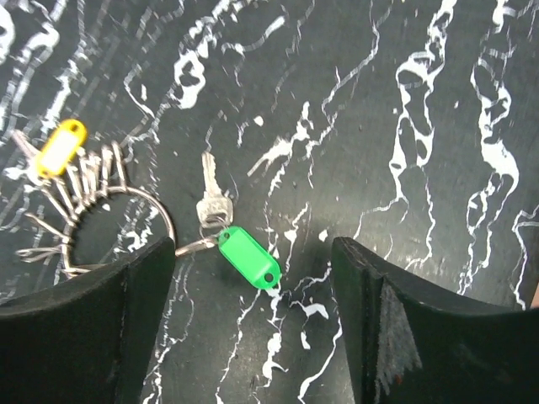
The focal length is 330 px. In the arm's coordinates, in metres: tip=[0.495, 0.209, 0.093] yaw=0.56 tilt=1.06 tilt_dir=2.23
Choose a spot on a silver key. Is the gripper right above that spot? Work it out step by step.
Silver key: pixel (214, 209)
Where the gripper would land: (272, 248)
Gap right in the picture ≈ -0.040 m
Gap up in the picture ≈ 0.027 m
Picture right, in the arm's axes = (cos(yaw), sin(yaw)) = (cos(0.56), sin(0.56)) = (0.847, 0.531)
Picture up, in the arm's axes = (-sin(yaw), cos(yaw)) = (-0.531, 0.847)
Move = gap right * picture right + gap up * picture up = -0.040 * (0.847, 0.531) + 0.027 * (-0.531, 0.847) = (-0.048, 0.002) m
New position = tip + move = (0.495, 0.209) + (-0.048, 0.002) = (0.447, 0.211) m
Distance to move = sqrt((-0.048)^2 + 0.002^2) = 0.048 m
Lined up (within 0.02 m)? 0.048 >= 0.02, so no
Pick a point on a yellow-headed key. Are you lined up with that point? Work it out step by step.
Yellow-headed key: pixel (68, 138)
Where the gripper would land: (272, 248)
Gap right in the picture ≈ -0.152 m
Gap up in the picture ≈ 0.082 m
Picture right, in the arm's axes = (cos(yaw), sin(yaw)) = (cos(0.56), sin(0.56)) = (0.847, 0.531)
Picture up, in the arm's axes = (-sin(yaw), cos(yaw)) = (-0.531, 0.847)
Move = gap right * picture right + gap up * picture up = -0.152 * (0.847, 0.531) + 0.082 * (-0.531, 0.847) = (-0.172, -0.011) m
New position = tip + move = (0.495, 0.209) + (-0.172, -0.011) = (0.323, 0.198) m
Distance to move = sqrt((-0.172)^2 + (-0.011)^2) = 0.172 m
Lined up (within 0.02 m)? 0.172 >= 0.02, so no
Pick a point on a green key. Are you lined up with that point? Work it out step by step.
Green key: pixel (240, 248)
Where the gripper would land: (272, 248)
Gap right in the picture ≈ -0.021 m
Gap up in the picture ≈ 0.000 m
Picture right, in the arm's axes = (cos(yaw), sin(yaw)) = (cos(0.56), sin(0.56)) = (0.847, 0.531)
Picture up, in the arm's axes = (-sin(yaw), cos(yaw)) = (-0.531, 0.847)
Move = gap right * picture right + gap up * picture up = -0.021 * (0.847, 0.531) + 0.000 * (-0.531, 0.847) = (-0.018, -0.011) m
New position = tip + move = (0.495, 0.209) + (-0.018, -0.011) = (0.477, 0.198) m
Distance to move = sqrt((-0.018)^2 + (-0.011)^2) = 0.021 m
Lined up (within 0.02 m)? 0.021 >= 0.02, so no
